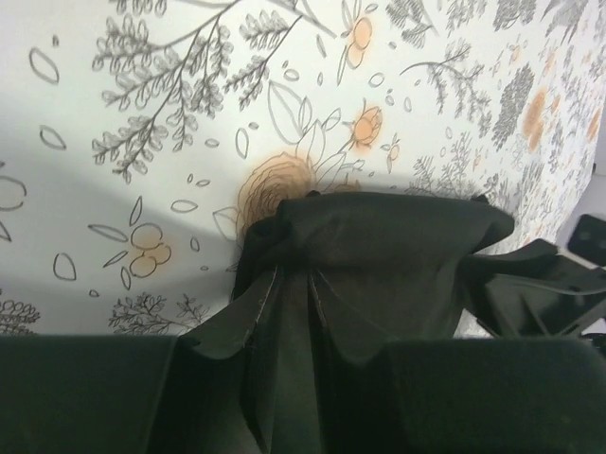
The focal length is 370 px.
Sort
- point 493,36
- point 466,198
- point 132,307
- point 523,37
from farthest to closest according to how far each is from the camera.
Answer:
point 466,198 → point 523,37 → point 493,36 → point 132,307

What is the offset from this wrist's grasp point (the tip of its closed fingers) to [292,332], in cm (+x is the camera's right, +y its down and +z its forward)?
(0.0, 2.8, 1.9)

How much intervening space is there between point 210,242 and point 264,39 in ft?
0.221

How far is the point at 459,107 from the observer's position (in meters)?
0.217

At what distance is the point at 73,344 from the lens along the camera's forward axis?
0.110 ft

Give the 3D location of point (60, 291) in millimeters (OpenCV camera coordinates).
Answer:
(-63, 16, 99)

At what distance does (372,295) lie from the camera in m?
0.211

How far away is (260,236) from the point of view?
139mm

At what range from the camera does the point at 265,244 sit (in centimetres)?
13.9

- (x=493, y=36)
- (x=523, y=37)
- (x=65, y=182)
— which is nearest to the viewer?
(x=65, y=182)

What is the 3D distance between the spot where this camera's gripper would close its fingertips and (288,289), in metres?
0.009

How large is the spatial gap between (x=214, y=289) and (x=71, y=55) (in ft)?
0.280

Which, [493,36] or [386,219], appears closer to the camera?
[386,219]

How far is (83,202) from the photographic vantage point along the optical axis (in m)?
0.094

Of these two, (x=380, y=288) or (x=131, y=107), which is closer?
(x=131, y=107)

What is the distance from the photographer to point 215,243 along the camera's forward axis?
0.129 metres

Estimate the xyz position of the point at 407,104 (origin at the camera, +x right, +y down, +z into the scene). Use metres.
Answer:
(0.054, -0.061, 0.178)

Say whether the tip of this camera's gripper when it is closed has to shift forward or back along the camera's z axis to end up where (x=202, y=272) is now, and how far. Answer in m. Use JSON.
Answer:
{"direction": "back", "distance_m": 0.019}

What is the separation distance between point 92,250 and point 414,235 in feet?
0.536

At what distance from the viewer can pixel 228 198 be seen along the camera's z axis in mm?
126

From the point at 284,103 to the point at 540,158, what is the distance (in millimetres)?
369

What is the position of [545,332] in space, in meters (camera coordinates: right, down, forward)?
(0.199, 0.081, 0.292)

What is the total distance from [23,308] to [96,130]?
5.0 cm

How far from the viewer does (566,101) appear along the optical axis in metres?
0.372

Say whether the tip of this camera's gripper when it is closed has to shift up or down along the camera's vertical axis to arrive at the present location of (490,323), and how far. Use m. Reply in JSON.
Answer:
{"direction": "down", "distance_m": 0.064}

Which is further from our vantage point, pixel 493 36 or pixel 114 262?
pixel 493 36

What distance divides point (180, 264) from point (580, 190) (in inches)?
30.72
